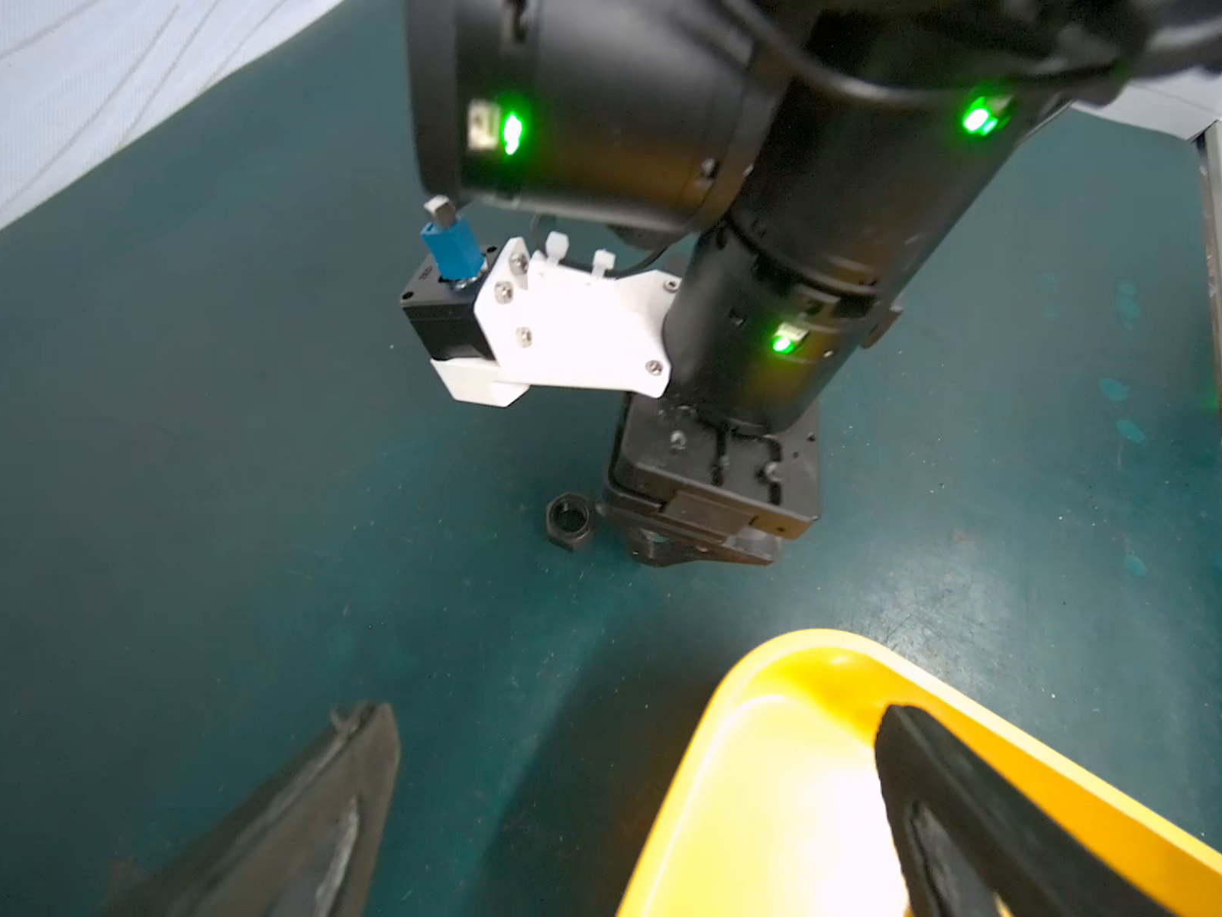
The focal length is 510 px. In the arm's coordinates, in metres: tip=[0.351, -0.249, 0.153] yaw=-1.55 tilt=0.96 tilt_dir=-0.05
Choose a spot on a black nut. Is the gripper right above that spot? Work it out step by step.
Black nut: at (570, 510)
Spot straight below the gripper: (607, 734)
Offset right in the image ~ -0.020 m
Offset up in the image ~ 0.091 m
Image right, in the arm's axes = (cos(yaw), sin(yaw)) = (cos(-1.55), sin(-1.55)) = (0.021, -1.000)
Image up, in the arm's axes = (-sin(yaw), cos(yaw)) = (1.000, 0.021)
Move = offset right * image right + offset up * image up = -0.020 * (0.021, -1.000) + 0.091 * (1.000, 0.021) = (0.091, 0.022) m
Goal = tip + move = (0.351, -0.249) + (0.091, 0.022) = (0.442, -0.227) m
Distance to move = sqrt(0.091**2 + 0.022**2) = 0.094 m
Lined up (within 0.02 m)? 0.094 >= 0.02, so no
